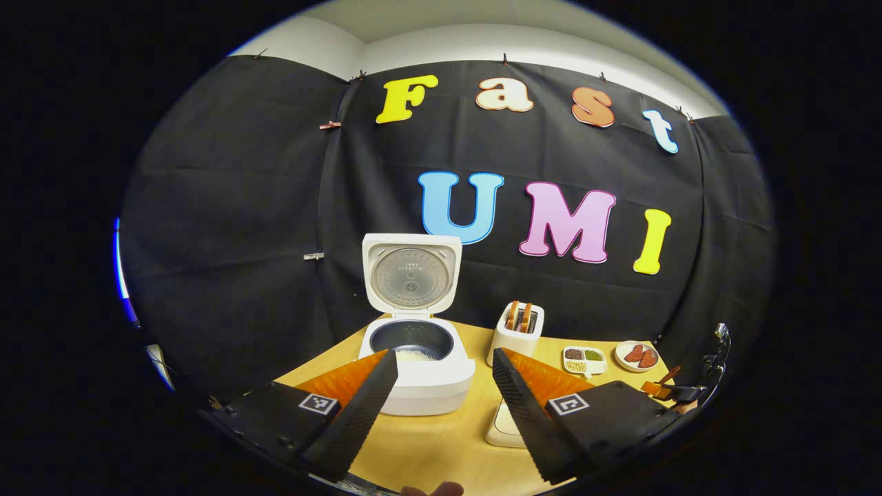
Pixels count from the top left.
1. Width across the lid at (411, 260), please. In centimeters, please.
23.9 centimeters
